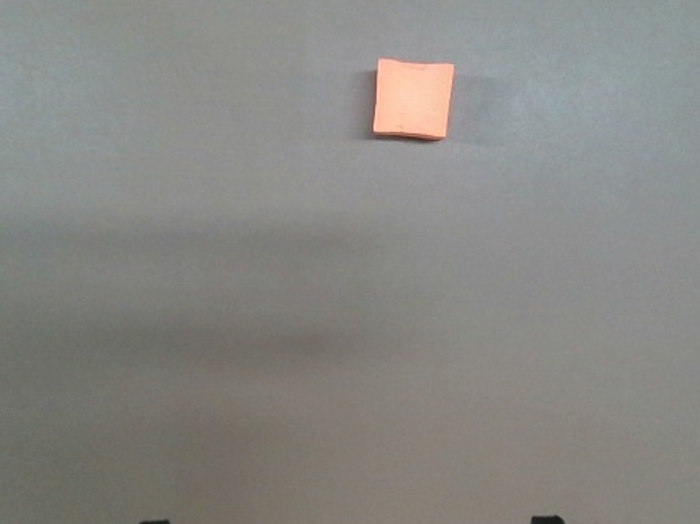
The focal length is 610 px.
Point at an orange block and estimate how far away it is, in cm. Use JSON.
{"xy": [411, 90], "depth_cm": 51.7}
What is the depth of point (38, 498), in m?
0.676
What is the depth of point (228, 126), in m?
0.571
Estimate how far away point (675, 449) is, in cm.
63.8
